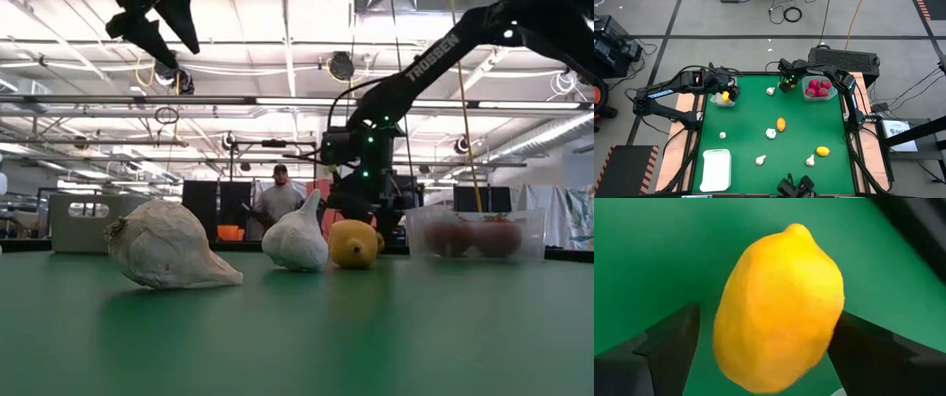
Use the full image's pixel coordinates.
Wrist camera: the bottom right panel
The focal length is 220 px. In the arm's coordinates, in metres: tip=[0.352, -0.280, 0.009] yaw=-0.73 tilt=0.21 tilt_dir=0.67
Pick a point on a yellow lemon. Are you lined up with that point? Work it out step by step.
Yellow lemon: at (780, 300)
Where the gripper would land: (760, 312)
Error right in the picture ~ 0.002 m
Error up in the picture ~ 0.014 m
Picture right, in the arm's axes = (cos(yaw), sin(yaw)) = (cos(-0.73), sin(-0.73)) = (0.745, -0.667)
Picture up, in the arm's axes = (-sin(yaw), cos(yaw)) = (0.667, 0.745)
Move = error right * picture right + error up * picture up = 0.002 * (0.745, -0.667) + 0.014 * (0.667, 0.745) = (0.011, 0.009) m
Goal = tip + move = (0.352, -0.280) + (0.011, 0.009) = (0.363, -0.271) m
Distance to move = sqrt(0.011**2 + 0.009**2) = 0.014 m
Lined up (within 0.02 m)? 0.014 < 0.02, so yes
